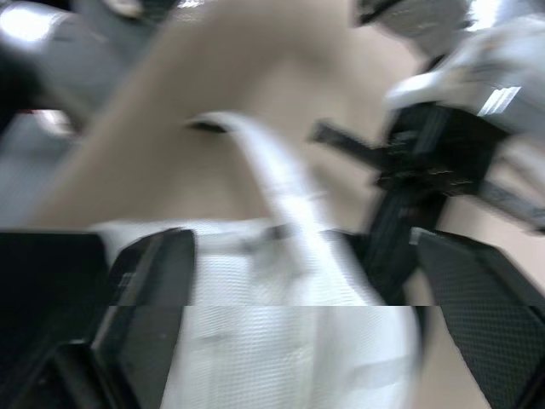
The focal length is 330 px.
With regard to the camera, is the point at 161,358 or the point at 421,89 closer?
the point at 161,358

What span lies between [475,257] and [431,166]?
3.30 inches

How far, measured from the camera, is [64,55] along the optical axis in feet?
0.870

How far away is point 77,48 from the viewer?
272mm

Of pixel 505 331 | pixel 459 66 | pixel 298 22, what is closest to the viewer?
pixel 505 331

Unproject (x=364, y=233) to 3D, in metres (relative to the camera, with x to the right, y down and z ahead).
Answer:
(0.047, 0.013, 0.172)

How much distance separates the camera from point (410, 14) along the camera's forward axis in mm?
187

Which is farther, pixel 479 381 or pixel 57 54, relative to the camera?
pixel 57 54

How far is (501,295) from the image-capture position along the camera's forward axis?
67 mm

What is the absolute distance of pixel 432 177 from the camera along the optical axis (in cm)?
15.8

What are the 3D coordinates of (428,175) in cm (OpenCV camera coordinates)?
(7.4, -1.6, 15.7)

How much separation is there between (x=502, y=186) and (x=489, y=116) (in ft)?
0.127

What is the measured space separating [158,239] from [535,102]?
0.447ft

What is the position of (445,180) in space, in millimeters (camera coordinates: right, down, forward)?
(81, -13, 154)

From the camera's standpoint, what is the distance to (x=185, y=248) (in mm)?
95

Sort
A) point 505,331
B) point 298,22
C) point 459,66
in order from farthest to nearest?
point 298,22, point 459,66, point 505,331

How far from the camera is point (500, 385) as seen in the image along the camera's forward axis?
6.8cm

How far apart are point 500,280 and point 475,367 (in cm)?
2.2

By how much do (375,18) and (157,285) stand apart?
0.202 metres

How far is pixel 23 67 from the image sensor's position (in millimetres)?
248

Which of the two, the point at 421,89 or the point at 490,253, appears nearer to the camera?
the point at 490,253

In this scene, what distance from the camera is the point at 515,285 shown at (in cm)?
6.7

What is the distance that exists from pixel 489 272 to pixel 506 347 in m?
0.015
